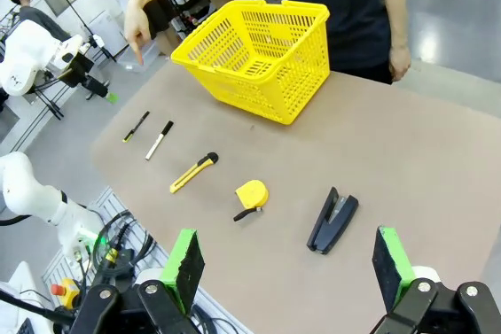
Of the yellow basket at [259, 55] and the black hinged stapler at [338, 212], which object has the smaller physical size?

The black hinged stapler.

If the robot picked up the black hinged stapler at [338, 212] and carried it to the yellow basket at [259, 55], would that object end up farther from the camera or closer to it than where it started?

Farther.

Locate the yellow basket at [259, 55] first; is the black hinged stapler at [338, 212] on its left or right side in the image?

Right.

